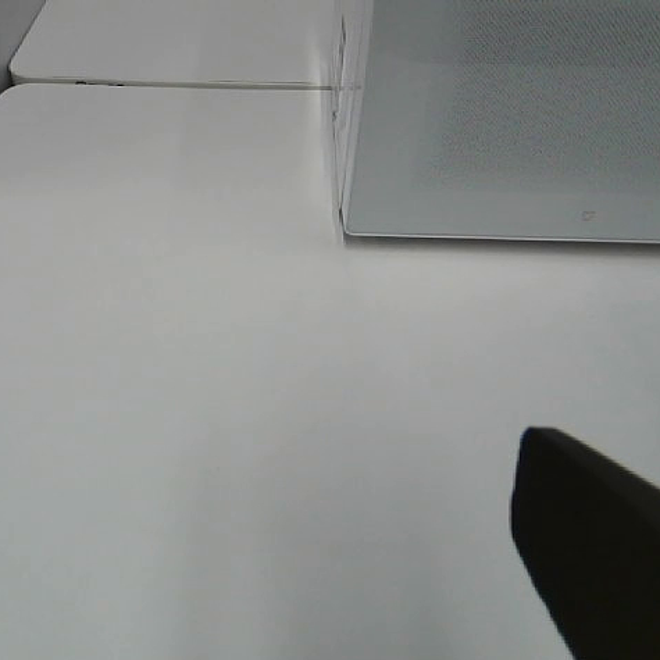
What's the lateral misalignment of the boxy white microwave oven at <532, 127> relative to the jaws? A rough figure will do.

right by 18 centimeters

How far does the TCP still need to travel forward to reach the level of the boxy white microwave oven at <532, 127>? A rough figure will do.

33 centimeters

